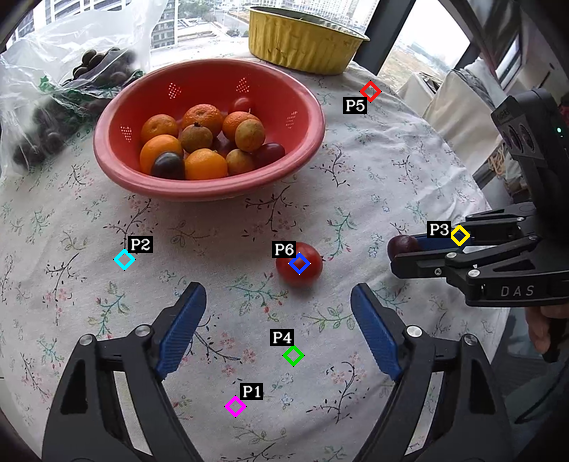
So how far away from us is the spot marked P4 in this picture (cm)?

13.6 centimetres

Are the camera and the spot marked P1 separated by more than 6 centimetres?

Yes

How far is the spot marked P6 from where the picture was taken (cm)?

14.3 centimetres

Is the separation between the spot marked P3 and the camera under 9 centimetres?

No

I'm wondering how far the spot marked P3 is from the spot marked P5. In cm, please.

34.6 centimetres

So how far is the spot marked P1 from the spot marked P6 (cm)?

11.1 centimetres

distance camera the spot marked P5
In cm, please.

34.0 centimetres

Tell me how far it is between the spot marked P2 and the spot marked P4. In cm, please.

14.5 centimetres

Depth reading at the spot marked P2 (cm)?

13.8 centimetres

